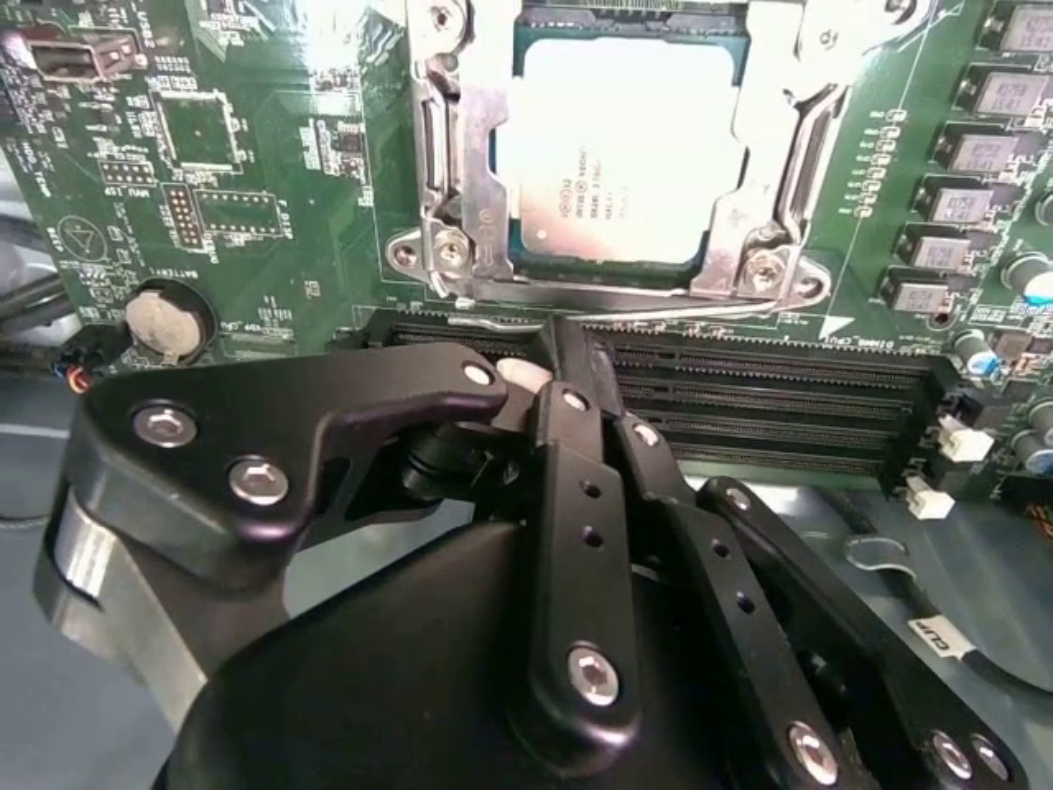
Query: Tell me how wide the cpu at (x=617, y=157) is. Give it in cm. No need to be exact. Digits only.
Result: 5
